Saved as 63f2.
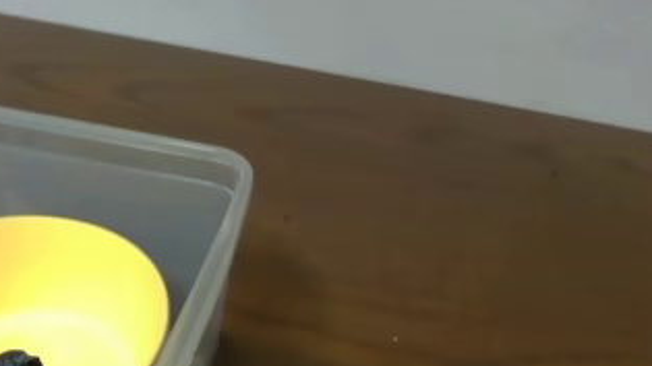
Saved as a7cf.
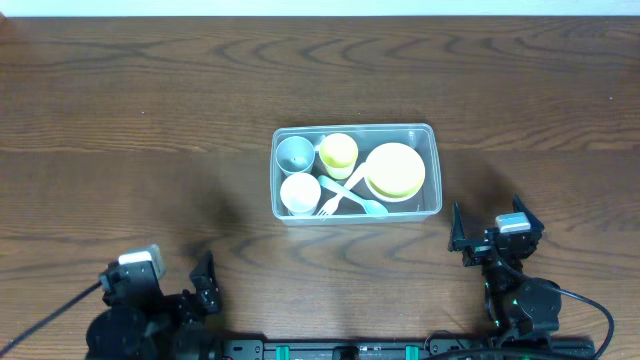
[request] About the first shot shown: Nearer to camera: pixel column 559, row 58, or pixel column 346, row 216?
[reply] pixel column 346, row 216
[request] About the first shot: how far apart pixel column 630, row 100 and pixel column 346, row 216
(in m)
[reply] 0.299 m
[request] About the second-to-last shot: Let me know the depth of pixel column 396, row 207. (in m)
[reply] 0.444 m
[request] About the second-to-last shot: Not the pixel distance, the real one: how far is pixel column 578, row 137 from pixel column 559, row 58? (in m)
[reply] 0.069 m
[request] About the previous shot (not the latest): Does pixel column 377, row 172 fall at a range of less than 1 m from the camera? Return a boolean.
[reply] true
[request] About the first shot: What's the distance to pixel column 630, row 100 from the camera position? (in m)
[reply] 0.566 m
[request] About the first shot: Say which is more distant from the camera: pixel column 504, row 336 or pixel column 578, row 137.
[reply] pixel column 578, row 137
